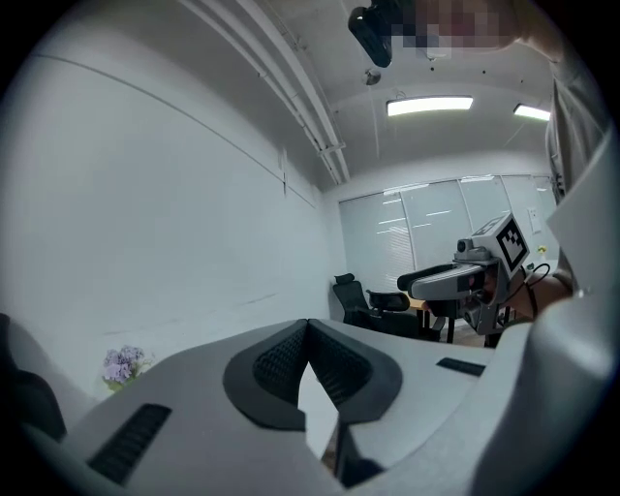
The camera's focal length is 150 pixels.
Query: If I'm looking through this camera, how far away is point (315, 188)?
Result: Point (315, 188) sits 2.17 m from the camera.
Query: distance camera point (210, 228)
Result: Point (210, 228) has a depth from the camera of 0.63 m.
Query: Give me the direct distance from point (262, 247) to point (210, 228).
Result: The estimated distance from point (210, 228) to point (262, 247) is 0.37 m.
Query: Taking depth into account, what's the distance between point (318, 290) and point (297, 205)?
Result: Point (318, 290) and point (297, 205) are 0.97 m apart.
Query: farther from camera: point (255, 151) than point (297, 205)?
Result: no
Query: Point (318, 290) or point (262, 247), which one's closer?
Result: Comparing how far point (262, 247) and point (318, 290) are from the camera, the nearer is point (262, 247).
